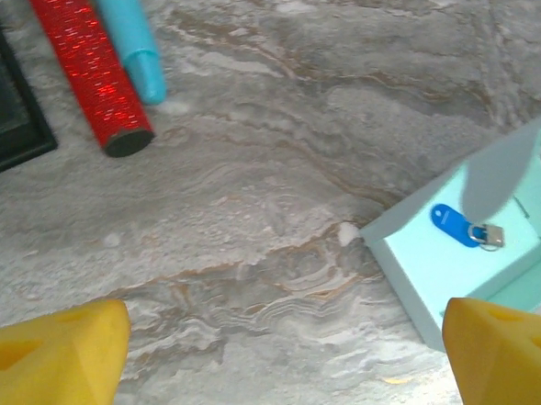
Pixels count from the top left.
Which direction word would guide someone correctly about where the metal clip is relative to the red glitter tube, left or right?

right

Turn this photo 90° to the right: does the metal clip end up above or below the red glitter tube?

below

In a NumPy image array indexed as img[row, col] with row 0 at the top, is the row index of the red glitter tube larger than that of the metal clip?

no

